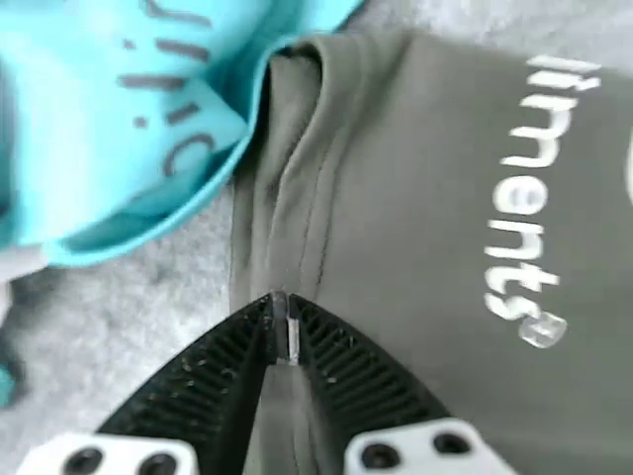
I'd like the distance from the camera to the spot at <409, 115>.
Around 13.9 cm
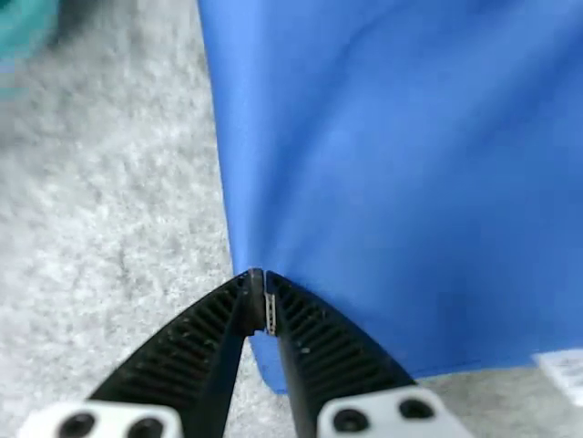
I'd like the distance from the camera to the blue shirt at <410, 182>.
Around 14.3 cm
